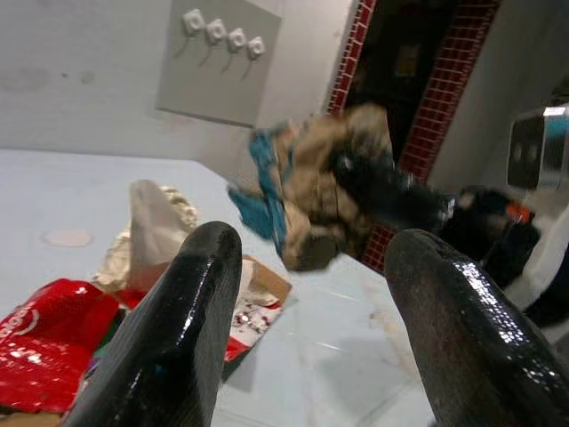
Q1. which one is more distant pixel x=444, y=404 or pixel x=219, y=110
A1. Looks like pixel x=219, y=110.

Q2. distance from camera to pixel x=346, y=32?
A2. Approximately 1114 mm.

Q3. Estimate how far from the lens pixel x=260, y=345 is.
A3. I'd say 338 mm.

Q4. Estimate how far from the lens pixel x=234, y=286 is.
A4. About 92 mm from the camera.

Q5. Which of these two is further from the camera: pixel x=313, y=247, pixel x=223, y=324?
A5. Pixel x=313, y=247 lies farther out.

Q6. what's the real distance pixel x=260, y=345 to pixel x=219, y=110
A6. I get 721 mm.

